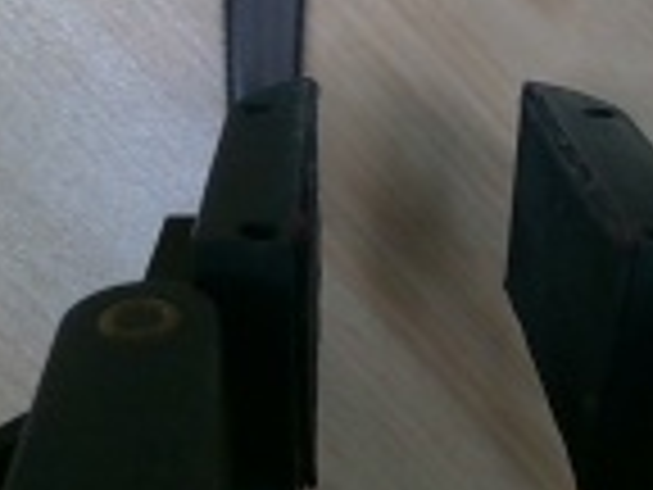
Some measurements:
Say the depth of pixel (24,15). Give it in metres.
0.118 m

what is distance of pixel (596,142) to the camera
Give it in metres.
0.086 m

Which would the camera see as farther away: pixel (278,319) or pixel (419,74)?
pixel (419,74)

